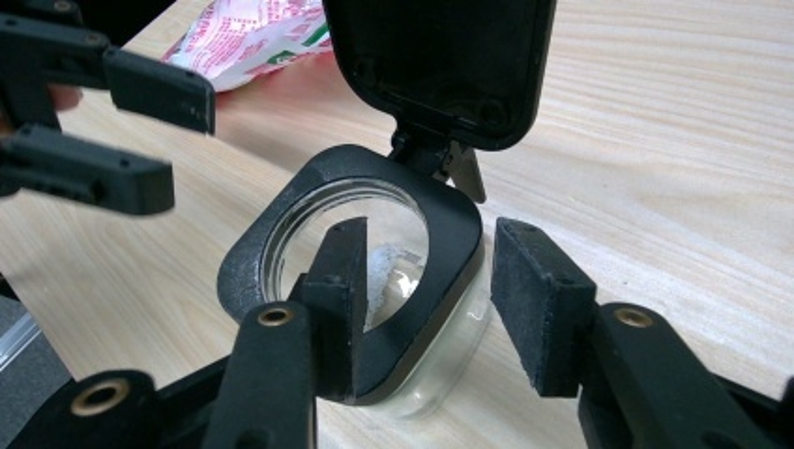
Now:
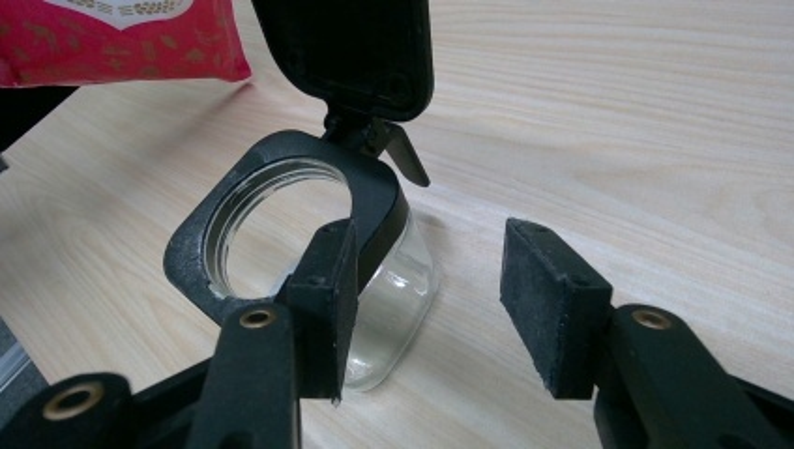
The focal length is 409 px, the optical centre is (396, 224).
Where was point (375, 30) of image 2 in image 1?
[476, 52]
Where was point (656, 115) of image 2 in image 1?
[729, 135]
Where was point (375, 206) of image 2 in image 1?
[456, 243]
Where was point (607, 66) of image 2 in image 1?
[674, 77]
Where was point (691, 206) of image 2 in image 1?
[770, 241]
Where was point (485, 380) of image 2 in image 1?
[543, 417]
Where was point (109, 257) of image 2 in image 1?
[135, 252]
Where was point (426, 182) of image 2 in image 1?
[482, 199]
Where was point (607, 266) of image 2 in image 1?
[675, 301]
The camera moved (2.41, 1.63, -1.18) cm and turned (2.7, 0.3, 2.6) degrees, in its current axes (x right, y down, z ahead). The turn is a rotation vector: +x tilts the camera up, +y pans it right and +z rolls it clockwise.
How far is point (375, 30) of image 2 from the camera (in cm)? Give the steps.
Same point in image 1: (476, 52)
Lens distortion: small
Without the rotation = (476, 52) rotated by (-2.7, -0.3, -2.6) degrees = (465, 71)
Parallax in x = 465 - 375 = 90 px
Pixels from centre = 465 - 396 = 69 px
Depth = (focal length · move right - pixels from centre · move ahead) / parallax = (409 · 2.41 - 69 · (-1.18)) / 90 = (985.69 - (-81.42)) / 90 = 1067.11 / 90 = 11.9 cm
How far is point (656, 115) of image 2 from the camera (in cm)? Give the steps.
Same point in image 1: (729, 135)
Lens distortion: small
Without the rotation = (729, 135) rotated by (-2.7, -0.3, -2.6) degrees = (718, 141)
Parallax in x = 718 - 656 = 62 px
Pixels from centre = 718 - 396 = 322 px
Depth = (focal length · move right - pixels from centre · move ahead) / parallax = (409 · 2.41 - 322 · (-1.18)) / 62 = (985.69 - (-379.96)) / 62 = 1365.65 / 62 = 22.0 cm
